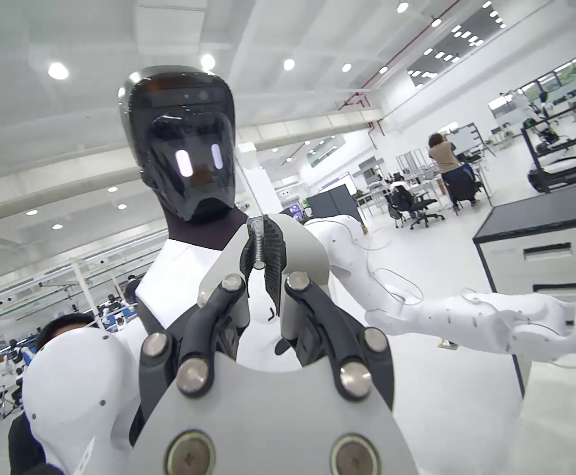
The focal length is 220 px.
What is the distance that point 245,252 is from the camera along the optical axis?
0.11 metres

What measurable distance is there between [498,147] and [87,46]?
750.1cm

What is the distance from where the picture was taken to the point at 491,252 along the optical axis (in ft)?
2.32

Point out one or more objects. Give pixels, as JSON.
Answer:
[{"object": "small metal coil spring", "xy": [258, 247]}]

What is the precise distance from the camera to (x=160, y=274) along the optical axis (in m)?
0.31

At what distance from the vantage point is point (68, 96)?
294.2cm

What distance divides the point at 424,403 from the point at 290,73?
18.232 feet

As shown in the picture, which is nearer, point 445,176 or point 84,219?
point 445,176

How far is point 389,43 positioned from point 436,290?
583.3 cm

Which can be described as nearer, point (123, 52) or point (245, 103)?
point (123, 52)

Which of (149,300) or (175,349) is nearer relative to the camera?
(175,349)

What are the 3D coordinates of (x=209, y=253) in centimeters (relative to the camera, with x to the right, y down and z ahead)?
(-9.8, 3.5, 31.1)

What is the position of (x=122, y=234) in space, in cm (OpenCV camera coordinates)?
(-413.7, 12.9, 573.9)

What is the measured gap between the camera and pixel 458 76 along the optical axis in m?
4.99

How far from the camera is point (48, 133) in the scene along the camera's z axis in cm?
326.1

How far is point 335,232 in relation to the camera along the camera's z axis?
1.449ft

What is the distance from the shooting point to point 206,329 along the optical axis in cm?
7.0

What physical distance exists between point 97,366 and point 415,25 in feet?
24.06
